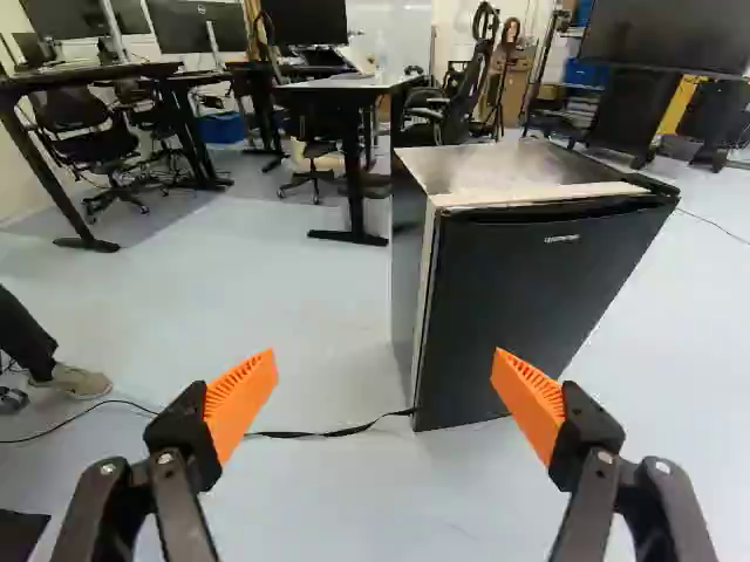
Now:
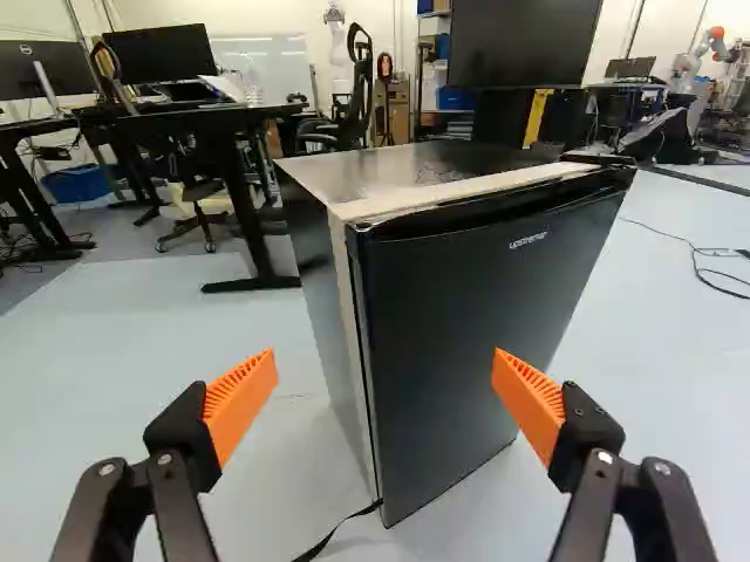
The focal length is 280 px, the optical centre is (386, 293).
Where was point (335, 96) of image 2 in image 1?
[451, 63]
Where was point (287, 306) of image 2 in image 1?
[372, 260]
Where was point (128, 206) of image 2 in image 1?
[258, 153]
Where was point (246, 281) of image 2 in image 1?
[342, 233]
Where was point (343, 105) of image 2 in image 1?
[457, 74]
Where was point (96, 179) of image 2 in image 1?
[236, 126]
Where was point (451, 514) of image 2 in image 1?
[466, 441]
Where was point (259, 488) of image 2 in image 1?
[332, 381]
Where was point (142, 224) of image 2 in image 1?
[268, 171]
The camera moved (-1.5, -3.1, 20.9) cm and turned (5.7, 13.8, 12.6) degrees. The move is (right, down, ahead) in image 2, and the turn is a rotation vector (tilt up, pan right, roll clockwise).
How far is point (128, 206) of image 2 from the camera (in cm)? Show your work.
Same point in image 1: (258, 153)
Lens distortion: small
Without the rotation = (258, 153) rotated by (-5.7, -13.8, -12.6) degrees = (143, 208)
Parallax in x = 143 − 128 = 15 px
Pixels from centre = 143 − 386 = -243 px
Depth = (focal length × move right − pixels from centre × move ahead) ÷ parallax = (280 × (-1.5) − (-243) × 20.9) ÷ 15 = (-420 − (-5078.7)) ÷ 15 = 4658.7 ÷ 15 = 310.6 cm
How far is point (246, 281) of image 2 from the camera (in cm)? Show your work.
Same point in image 1: (342, 233)
Lens distortion: small
Without the rotation = (342, 233) rotated by (-5.7, -13.8, -12.6) degrees = (260, 277)
Parallax in x = 260 − 246 = 14 px
Pixels from centre = 260 − 386 = -126 px
Depth = (focal length × move right − pixels from centre × move ahead) ÷ parallax = (280 × (-1.5) − (-126) × 20.9) ÷ 14 = (-420 − (-2633.4)) ÷ 14 = 2213.4 ÷ 14 = 158.1 cm
